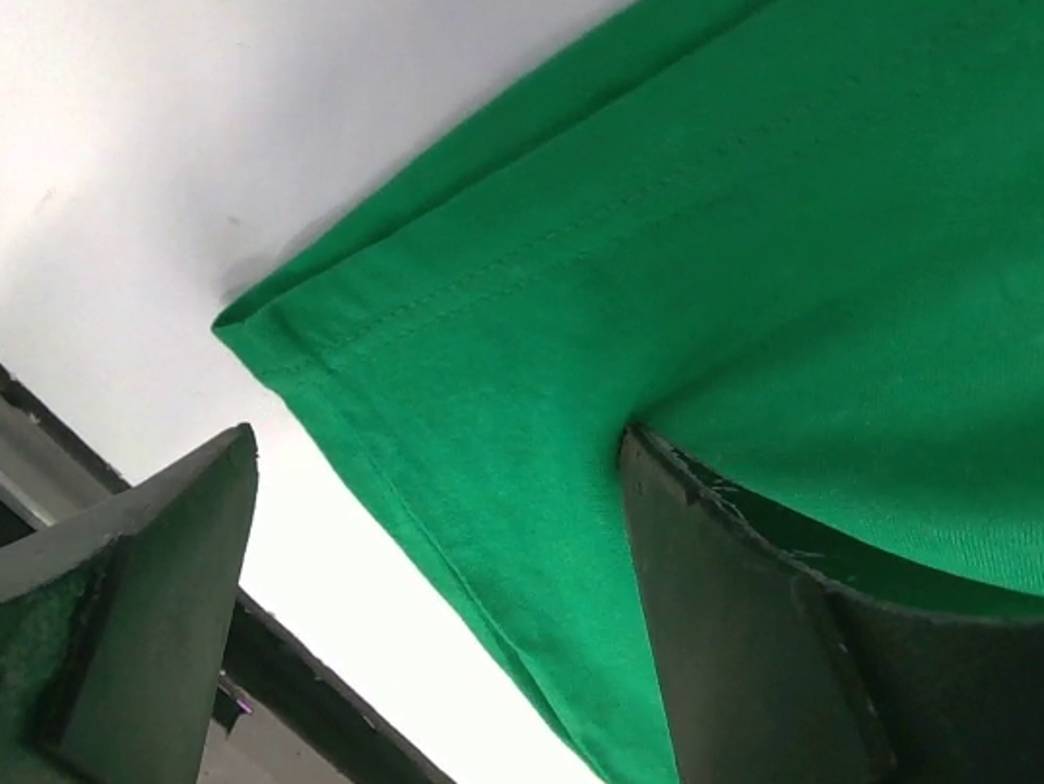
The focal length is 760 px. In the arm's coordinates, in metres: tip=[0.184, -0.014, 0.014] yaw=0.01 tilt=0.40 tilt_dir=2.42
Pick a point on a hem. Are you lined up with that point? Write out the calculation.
Hem: at (392, 491)
Where the gripper would land: (439, 420)
Error right in the picture ~ -0.011 m
Error up in the picture ~ -0.023 m
Picture right, in the arm's axes = (cos(yaw), sin(yaw)) = (cos(0.01), sin(0.01)) = (1.000, 0.010)
Picture up, in the arm's axes = (-sin(yaw), cos(yaw)) = (-0.010, 1.000)
Move = error right * picture right + error up * picture up = -0.011 * (1.000, 0.010) + (-0.023) * (-0.010, 1.000) = (-0.011, -0.023) m
New position = tip + move = (0.184, -0.014) + (-0.011, -0.023) = (0.173, -0.037) m
Distance to move = sqrt((-0.011)**2 + (-0.023)**2) = 0.025 m
Lined up (within 0.02 m)? 0.025 >= 0.02, so no
